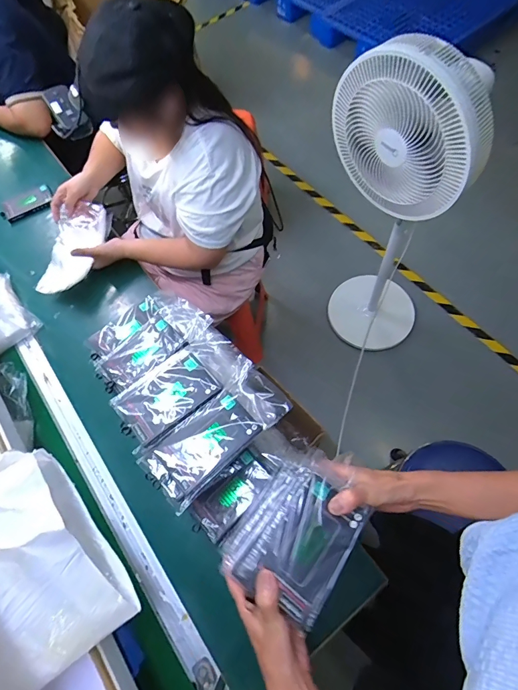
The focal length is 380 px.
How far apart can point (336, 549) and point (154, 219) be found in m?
0.856

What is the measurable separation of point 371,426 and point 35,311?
1206 millimetres

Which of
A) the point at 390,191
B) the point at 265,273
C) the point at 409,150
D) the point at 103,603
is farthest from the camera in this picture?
the point at 265,273

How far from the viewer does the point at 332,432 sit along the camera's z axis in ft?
5.436

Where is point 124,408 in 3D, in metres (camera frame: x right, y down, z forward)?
(-0.192, 0.091, 0.540)

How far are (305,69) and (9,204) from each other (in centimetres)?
202.4

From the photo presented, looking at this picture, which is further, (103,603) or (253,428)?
(253,428)

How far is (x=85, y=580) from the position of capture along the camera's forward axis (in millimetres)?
395

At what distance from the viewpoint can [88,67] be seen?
622 mm

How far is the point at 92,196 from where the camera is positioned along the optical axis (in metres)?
0.909

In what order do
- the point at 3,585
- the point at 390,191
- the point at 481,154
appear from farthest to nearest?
the point at 390,191
the point at 481,154
the point at 3,585

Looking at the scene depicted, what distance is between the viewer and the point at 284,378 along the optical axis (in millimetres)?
1642

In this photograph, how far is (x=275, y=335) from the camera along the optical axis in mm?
1604

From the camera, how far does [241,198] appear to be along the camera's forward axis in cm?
81.2

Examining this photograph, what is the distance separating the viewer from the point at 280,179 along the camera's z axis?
6.562ft

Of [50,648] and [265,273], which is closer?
[50,648]

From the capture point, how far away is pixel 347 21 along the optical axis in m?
1.888

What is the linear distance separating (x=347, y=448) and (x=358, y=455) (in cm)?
4.7

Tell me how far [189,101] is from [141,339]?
1.519ft

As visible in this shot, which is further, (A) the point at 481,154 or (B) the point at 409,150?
(B) the point at 409,150

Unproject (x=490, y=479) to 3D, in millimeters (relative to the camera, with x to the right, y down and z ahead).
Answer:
(281, 163, 458)

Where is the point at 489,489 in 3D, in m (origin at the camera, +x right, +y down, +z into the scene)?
(0.272, 0.170, 0.445)

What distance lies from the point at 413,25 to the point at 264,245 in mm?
1643
